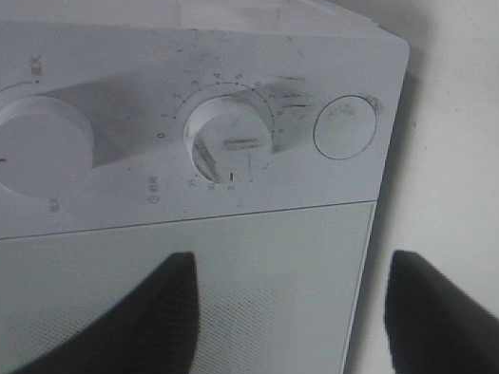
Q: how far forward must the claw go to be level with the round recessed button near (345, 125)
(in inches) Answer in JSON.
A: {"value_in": 5.1}
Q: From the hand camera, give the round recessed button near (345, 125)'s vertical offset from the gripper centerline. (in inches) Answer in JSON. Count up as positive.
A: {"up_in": 0.2}
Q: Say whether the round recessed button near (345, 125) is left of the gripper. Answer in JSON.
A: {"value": false}
